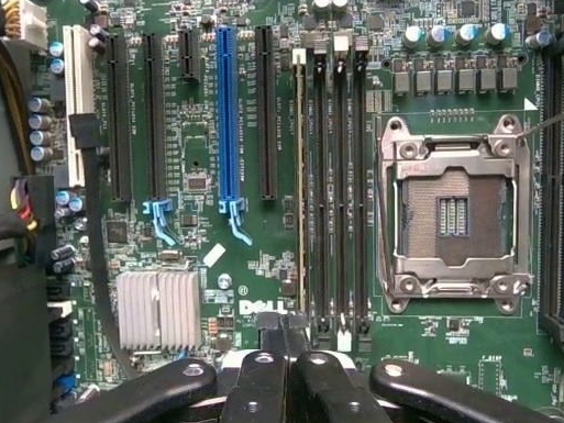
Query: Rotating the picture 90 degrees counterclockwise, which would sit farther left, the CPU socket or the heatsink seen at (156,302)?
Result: the CPU socket
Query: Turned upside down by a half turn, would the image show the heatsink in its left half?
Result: no
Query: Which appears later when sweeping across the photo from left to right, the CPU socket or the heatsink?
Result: the CPU socket
